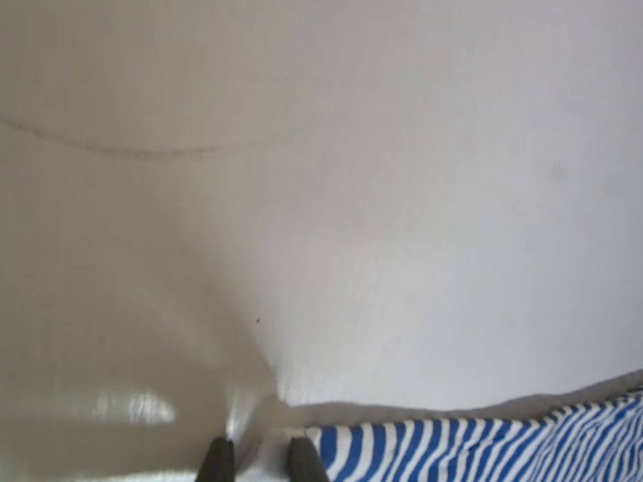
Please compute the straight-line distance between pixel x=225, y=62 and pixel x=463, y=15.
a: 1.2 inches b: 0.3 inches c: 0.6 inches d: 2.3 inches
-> d
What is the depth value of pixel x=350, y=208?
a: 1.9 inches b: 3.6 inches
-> b
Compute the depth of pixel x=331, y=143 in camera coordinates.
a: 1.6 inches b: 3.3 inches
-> b
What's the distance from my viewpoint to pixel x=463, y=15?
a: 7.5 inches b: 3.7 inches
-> b
